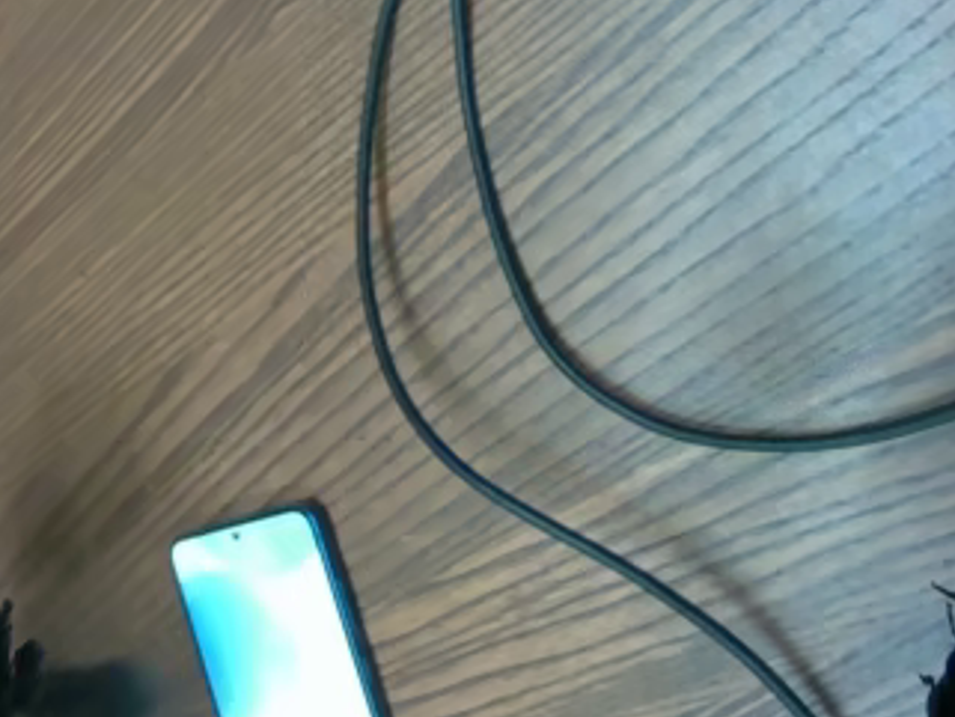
Input: How far forward is the phone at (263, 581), measured from the fingertips along where the gripper points? Answer in centimetres. A rough figure will do. Reply in plain English.
Output: Roughly 21 cm.
Input: How far across, left or right, is the phone from the jaws? Answer in centimetres. A rough figure will do. Reply in plain English.
Output: I'd say 8 cm to the left.
